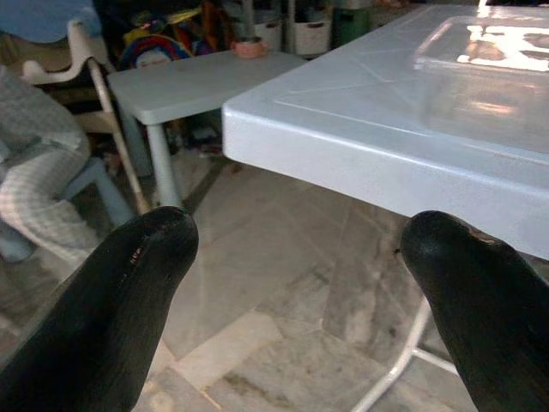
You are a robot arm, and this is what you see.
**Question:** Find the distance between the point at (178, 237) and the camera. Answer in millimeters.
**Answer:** Approximately 90 mm.

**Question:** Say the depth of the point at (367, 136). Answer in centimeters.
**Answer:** Approximately 23.6 cm.

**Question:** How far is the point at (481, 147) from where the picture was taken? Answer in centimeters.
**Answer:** Approximately 22.4 cm.

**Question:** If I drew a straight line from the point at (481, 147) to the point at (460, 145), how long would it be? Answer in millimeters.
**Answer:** Approximately 13 mm.

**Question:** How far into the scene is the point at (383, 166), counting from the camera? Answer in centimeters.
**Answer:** Approximately 22.4 cm.

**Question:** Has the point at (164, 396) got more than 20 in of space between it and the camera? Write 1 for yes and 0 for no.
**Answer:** 1

